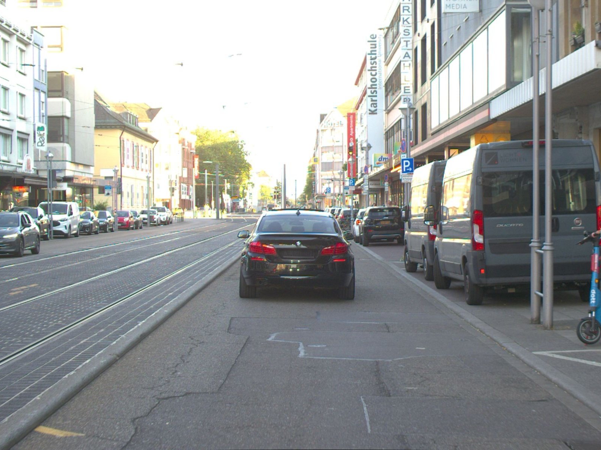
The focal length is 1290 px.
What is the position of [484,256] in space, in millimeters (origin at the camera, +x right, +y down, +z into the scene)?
(2730, 461, 19071)

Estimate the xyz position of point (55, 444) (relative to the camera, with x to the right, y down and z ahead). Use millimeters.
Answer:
(-1560, 1388, 8212)

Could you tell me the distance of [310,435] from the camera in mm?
8838

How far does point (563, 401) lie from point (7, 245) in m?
31.6

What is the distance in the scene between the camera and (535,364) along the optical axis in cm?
1308

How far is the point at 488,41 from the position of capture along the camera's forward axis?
40.8m

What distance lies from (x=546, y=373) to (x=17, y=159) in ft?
211

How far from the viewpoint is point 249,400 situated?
10.4 metres

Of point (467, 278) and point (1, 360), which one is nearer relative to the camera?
point (1, 360)

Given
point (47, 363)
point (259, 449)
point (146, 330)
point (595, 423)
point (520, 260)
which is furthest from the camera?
point (520, 260)

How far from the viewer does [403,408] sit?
10.1 m

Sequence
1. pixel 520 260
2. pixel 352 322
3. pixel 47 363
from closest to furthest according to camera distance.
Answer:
1. pixel 47 363
2. pixel 352 322
3. pixel 520 260

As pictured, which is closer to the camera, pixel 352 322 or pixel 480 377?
pixel 480 377

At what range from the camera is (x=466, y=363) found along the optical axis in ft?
43.7

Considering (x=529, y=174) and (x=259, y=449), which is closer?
(x=259, y=449)

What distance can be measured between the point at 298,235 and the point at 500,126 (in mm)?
13671

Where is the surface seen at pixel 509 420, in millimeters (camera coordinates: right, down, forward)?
(1572, 1461, 9662)

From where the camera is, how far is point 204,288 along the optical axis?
23.0 m

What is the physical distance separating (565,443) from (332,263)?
11.2 meters

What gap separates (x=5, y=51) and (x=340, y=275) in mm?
54735

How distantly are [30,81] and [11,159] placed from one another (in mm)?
8394

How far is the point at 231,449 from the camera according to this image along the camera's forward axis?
328 inches

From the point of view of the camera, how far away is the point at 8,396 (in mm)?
9848
